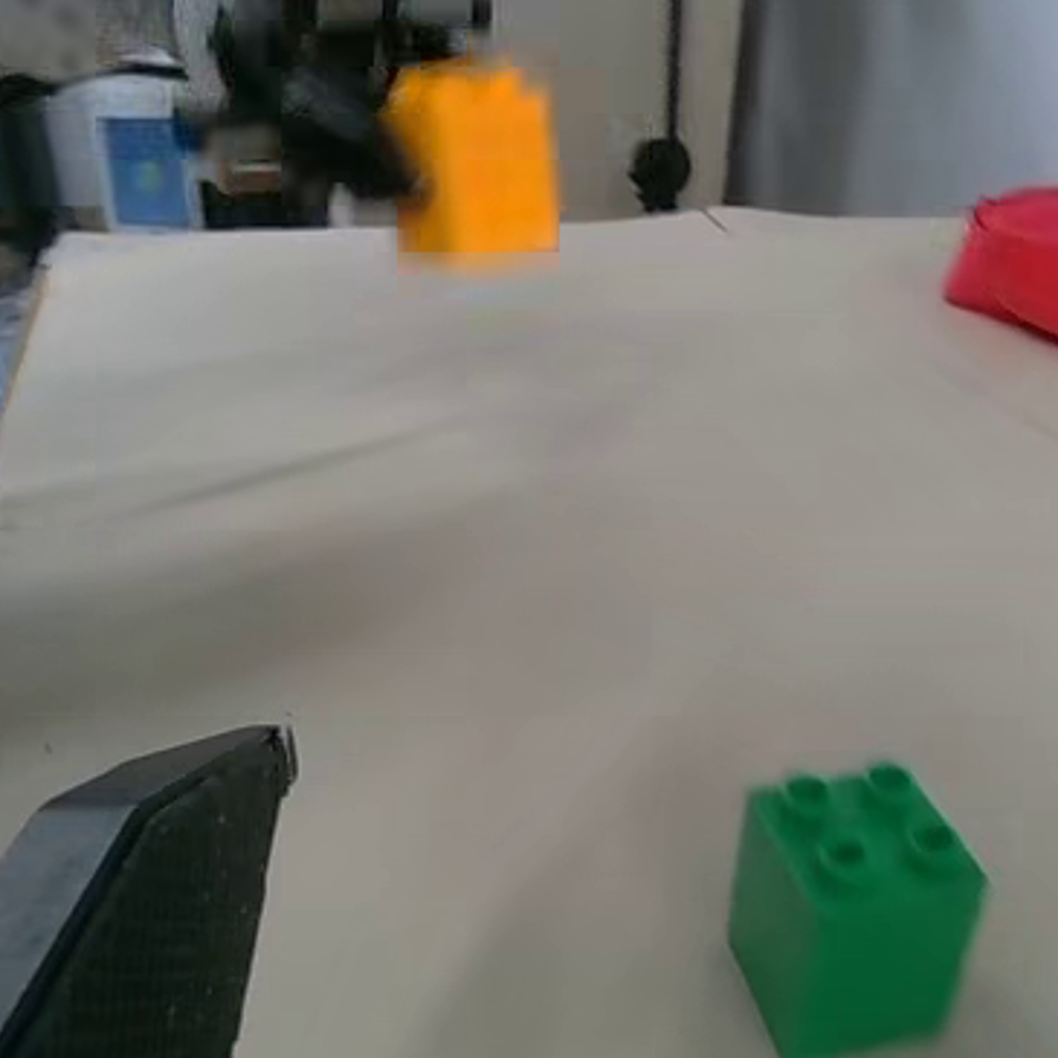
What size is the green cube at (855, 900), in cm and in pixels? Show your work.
Physical size ≈ 4.6 cm
Endpoints: (829, 781), (886, 1041)
Size in the image = √((886 − 829)² + (1041 − 781)²) = 266 px
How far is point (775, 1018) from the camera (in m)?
0.193
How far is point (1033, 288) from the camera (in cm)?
57.5
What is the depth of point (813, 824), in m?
0.185
